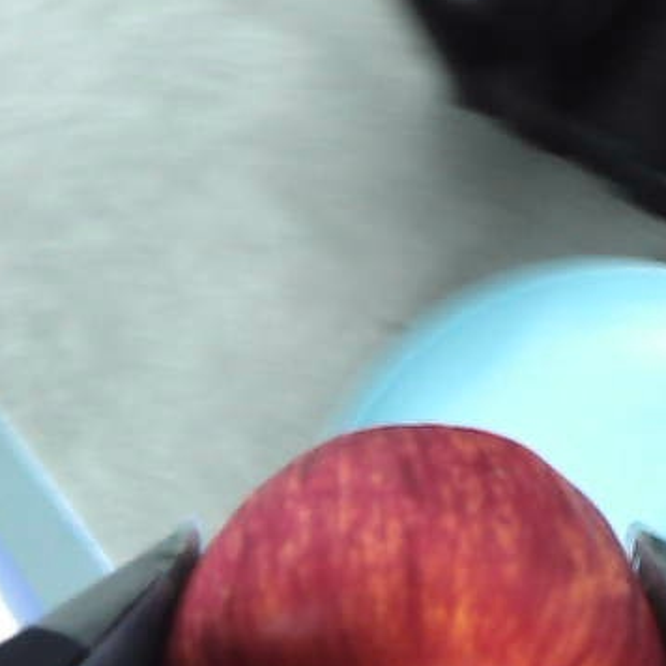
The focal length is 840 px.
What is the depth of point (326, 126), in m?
0.361
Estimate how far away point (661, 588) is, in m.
0.117
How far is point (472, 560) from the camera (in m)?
0.093
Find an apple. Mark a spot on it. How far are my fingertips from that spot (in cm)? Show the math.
Where the fingertips would meet: at (416, 549), depth ≈ 13.4 cm
Apple: at (416, 593), depth ≈ 9.0 cm
Ahead = object depth − fingertip depth = 9.0 − 13.4 = -4.4 cm
Right of the fingertips ≈ 0.0 cm
Down from the fingertips ≈ -0.4 cm
Total distance = √(ahead² + right² + down²) = √((-4.4)² + 0.0² + (-0.4)²) = 4.4 cm
